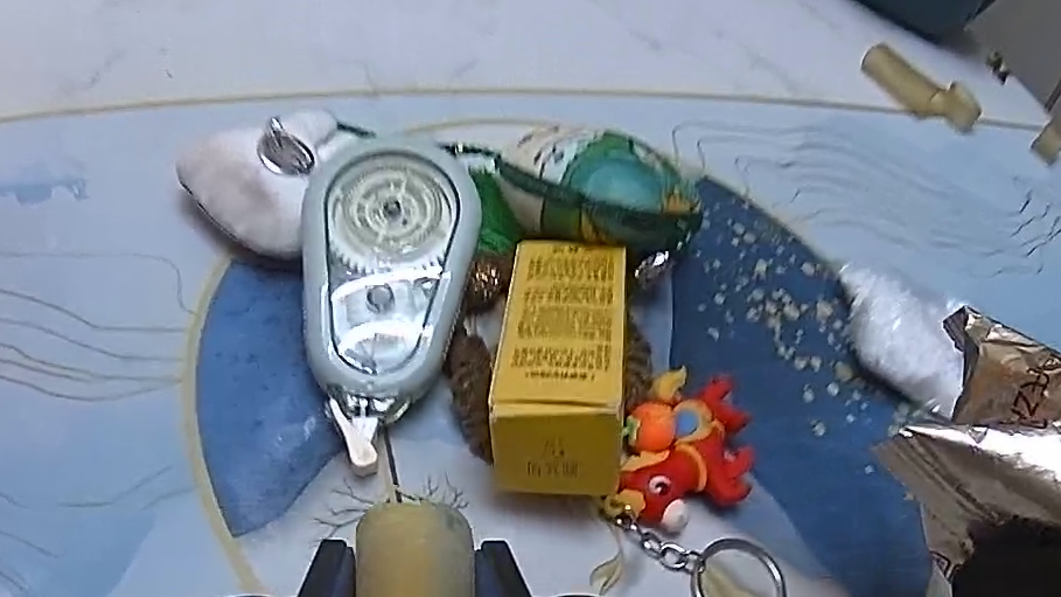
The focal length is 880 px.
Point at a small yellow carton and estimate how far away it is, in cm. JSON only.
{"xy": [567, 305], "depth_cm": 22.3}
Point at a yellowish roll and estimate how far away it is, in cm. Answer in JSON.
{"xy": [411, 547], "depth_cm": 15.2}
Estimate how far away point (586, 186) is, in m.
0.238
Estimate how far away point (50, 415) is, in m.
0.224
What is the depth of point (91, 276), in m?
0.255
